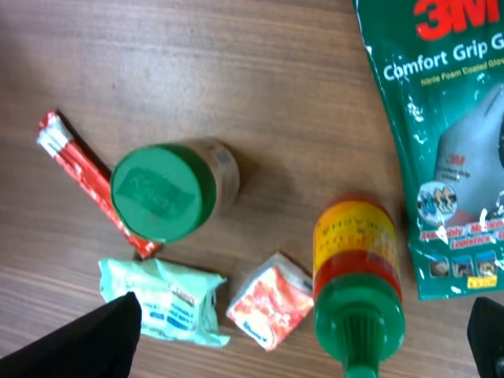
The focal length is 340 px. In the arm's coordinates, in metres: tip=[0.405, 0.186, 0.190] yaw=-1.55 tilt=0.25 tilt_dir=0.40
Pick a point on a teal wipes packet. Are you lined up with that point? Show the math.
Teal wipes packet: at (173, 289)
Going straight down, the gripper lands at: (328, 183)
Offset right in the image ≈ -0.136 m
Offset up in the image ≈ -0.095 m
Image right, in the arm's axes = (cos(yaw), sin(yaw)) = (cos(-1.55), sin(-1.55)) = (0.021, -1.000)
Image up, in the arm's axes = (-sin(yaw), cos(yaw)) = (1.000, 0.021)
Move = offset right · image right + offset up · image up = -0.136 · (0.021, -1.000) + (-0.095) · (1.000, 0.021) = (-0.098, 0.134) m
Target = tip + move = (0.405, 0.186) + (-0.098, 0.134) = (0.307, 0.320) m
Length of the move = √((-0.098)² + 0.134²) = 0.166 m
Lined up (within 0.02 m)? 0.166 ≥ 0.02, so no
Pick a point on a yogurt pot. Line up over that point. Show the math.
Yogurt pot: at (175, 179)
Going straight down, the gripper lands at: (328, 183)
Offset right in the image ≈ -0.096 m
Offset up in the image ≈ 0.016 m
Image right, in the arm's axes = (cos(yaw), sin(yaw)) = (cos(-1.55), sin(-1.55)) = (0.021, -1.000)
Image up, in the arm's axes = (-sin(yaw), cos(yaw)) = (1.000, 0.021)
Move = offset right · image right + offset up · image up = -0.096 · (0.021, -1.000) + 0.016 · (1.000, 0.021) = (0.014, 0.096) m
Target = tip + move = (0.405, 0.186) + (0.014, 0.096) = (0.419, 0.282) m
Length of the move = √(0.014² + 0.096²) = 0.097 m
Lined up before the move (within 0.02 m)? 0.097 ≥ 0.02, so no
